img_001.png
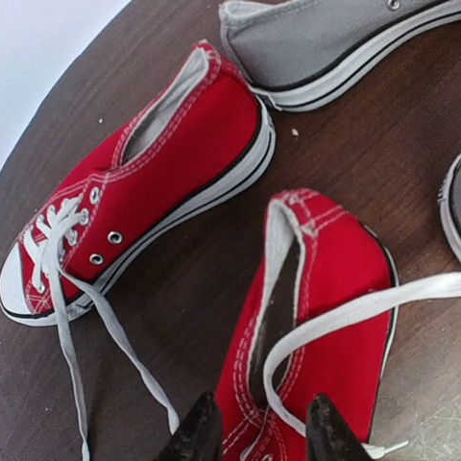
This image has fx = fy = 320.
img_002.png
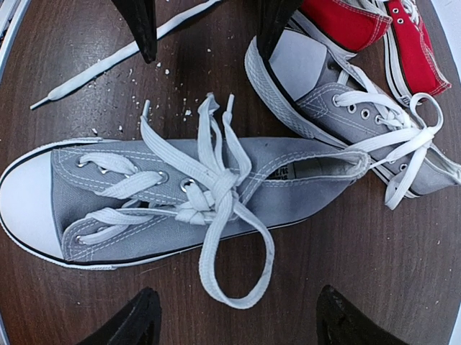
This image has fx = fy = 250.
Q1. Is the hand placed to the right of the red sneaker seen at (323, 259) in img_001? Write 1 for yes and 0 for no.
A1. 0

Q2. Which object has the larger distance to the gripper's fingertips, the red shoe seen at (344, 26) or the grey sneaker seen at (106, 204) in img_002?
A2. red shoe

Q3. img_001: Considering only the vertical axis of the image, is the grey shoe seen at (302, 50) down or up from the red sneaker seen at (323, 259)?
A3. up

